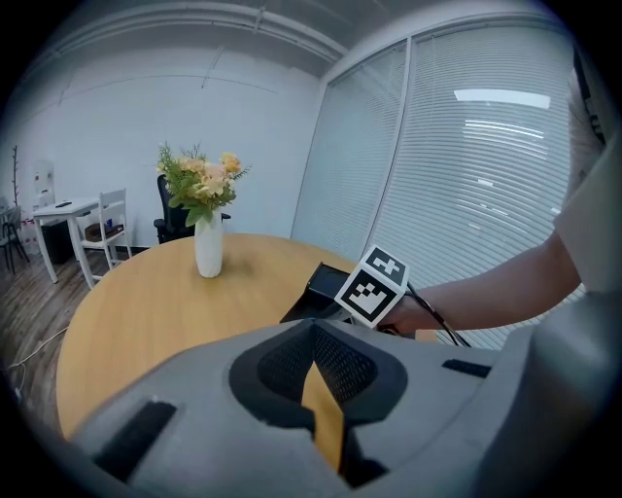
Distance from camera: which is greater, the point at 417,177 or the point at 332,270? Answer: point at 417,177
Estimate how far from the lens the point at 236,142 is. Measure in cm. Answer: 130.2
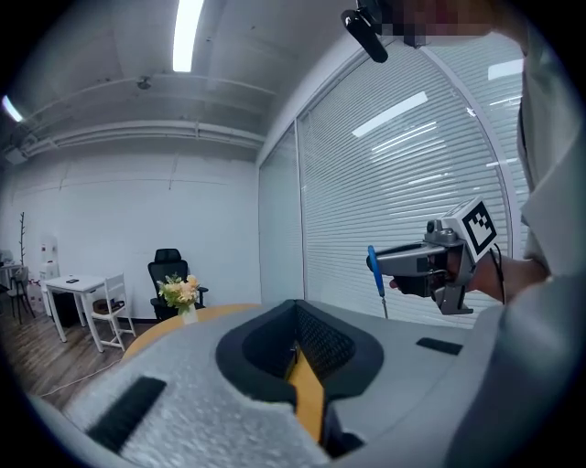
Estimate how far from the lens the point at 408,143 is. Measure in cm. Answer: 43.1
